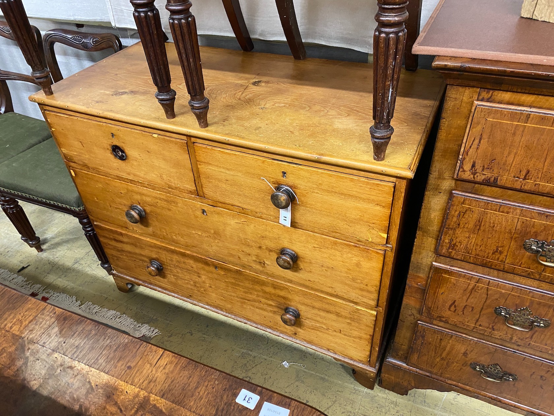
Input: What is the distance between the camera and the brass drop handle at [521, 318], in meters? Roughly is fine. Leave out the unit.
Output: 1.10
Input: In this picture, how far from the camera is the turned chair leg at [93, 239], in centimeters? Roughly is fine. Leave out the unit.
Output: 166
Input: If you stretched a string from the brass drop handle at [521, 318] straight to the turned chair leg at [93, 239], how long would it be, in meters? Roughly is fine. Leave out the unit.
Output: 1.22
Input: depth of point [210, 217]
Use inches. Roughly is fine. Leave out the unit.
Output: 51
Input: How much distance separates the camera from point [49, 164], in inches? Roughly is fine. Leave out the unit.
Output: 65
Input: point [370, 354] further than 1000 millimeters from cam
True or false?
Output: true
